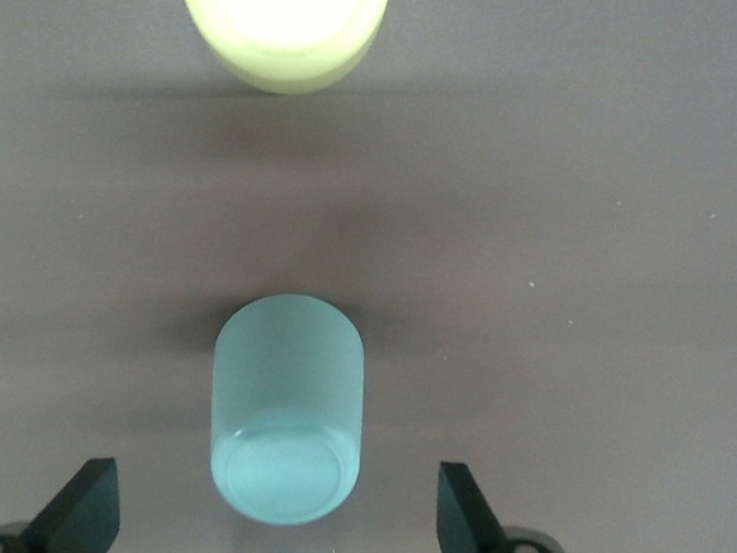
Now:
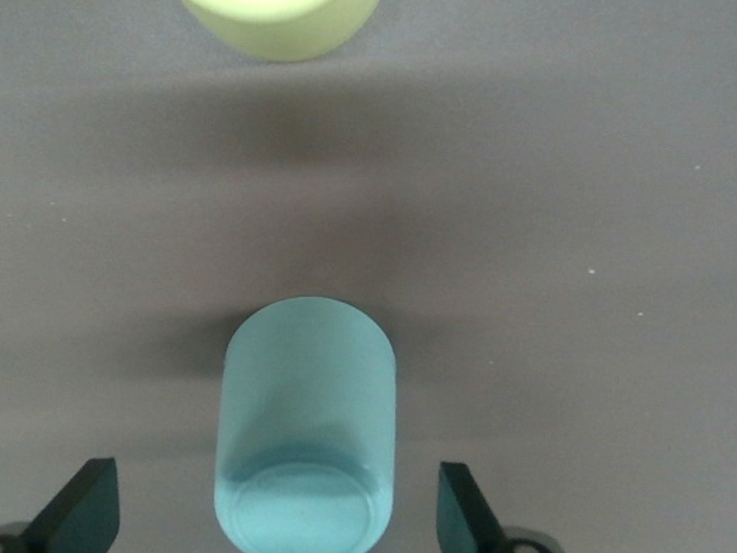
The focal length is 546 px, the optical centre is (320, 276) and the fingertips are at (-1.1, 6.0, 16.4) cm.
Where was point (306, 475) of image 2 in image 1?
[289, 442]
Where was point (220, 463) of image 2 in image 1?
[214, 432]
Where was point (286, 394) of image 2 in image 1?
[272, 377]
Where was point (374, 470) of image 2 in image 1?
[346, 439]
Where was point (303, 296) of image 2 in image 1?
[288, 293]
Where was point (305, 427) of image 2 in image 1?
[289, 404]
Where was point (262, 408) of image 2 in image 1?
[252, 387]
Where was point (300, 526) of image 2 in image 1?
[282, 484]
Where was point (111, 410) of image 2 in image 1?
[109, 386]
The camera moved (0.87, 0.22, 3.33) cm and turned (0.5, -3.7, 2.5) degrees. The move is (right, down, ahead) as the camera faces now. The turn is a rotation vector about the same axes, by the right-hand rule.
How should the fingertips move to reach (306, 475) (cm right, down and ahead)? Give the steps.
Match in image 1: (289, 442)
Lens distortion: small
With the camera's turn undone = (289, 442) rotated by (-0.5, 3.7, -2.5) degrees = (332, 447)
Disparity in y = 447 - 475 = -28 px
Pixels from centre = 447 - 276 = 171 px
Depth = (focal length · move down - pixels from centre · move ahead) / disparity = (546 · 0.22 - 171 · 3.33) / (-28) = (120.12 - 569.43) / (-28) = -449.31 / (-28) = 16.0 cm
Right of the camera = (x - centre x) · depth / focal length = (306 - 320) · 16.0 / 546 = -0.4 cm
Down from the camera = (y - centre y) · depth / focal length = (475 - 276) · 16.0 / 546 = 5.8 cm
From the fingertips = (right, down, depth) - fingertips = (-0.4, 5.8, 16.0) - (-1.1, 6.0, 16.4) = (0.7, -0.2, -0.4) cm
Would closing now pinch that exact spot? yes
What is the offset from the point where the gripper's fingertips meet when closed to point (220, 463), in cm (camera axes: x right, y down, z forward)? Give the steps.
Match in image 1: (214, 432)
Lens distortion: small
With the camera's turn undone = (214, 432) rotated by (-0.5, 3.7, -2.5) degrees = (257, 439)
Disparity in x = 257 - 220 = 37 px
Pixels from centre = 257 - 320 = -63 px
Depth = (focal length · move right - pixels from centre · move ahead) / disparity = (546 · 0.87 - (-63) · 3.33) / 37 = (475.02 - (-209.79)) / 37 = 684.81 / 37 = 18.5 cm
Right of the camera = (x - centre x) · depth / focal length = (220 - 320) · 18.5 / 546 = -3.4 cm
Down from the camera = (y - centre y) · depth / focal length = (463 - 276) · 18.5 / 546 = 6.3 cm
From the fingertips = (right, down, depth) - fingertips = (-3.4, 6.3, 18.5) - (-1.1, 6.0, 16.4) = (-2.3, 0.3, 2.1) cm
Would closing now pinch that exact spot? no
